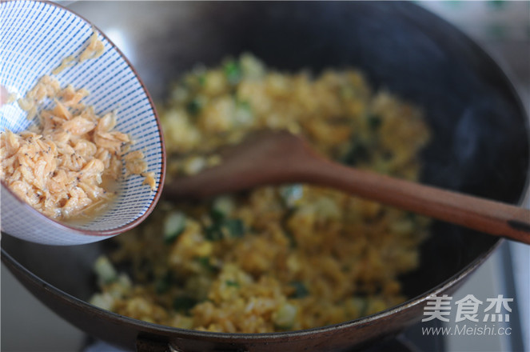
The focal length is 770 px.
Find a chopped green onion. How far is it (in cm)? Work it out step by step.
Position in the image: (173, 226)
Edge pixels: (166, 242), (179, 211)
Size in pixels = √((179 - 166)² + (242 - 211)²) = 34 px
Physical size ≈ 1.6 cm
Distance = focal length × physical size / size in pixels = 770 × 1.6 / 34 = 36.2 cm
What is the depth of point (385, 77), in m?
0.413
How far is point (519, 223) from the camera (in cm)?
30.0
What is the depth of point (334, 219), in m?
0.378
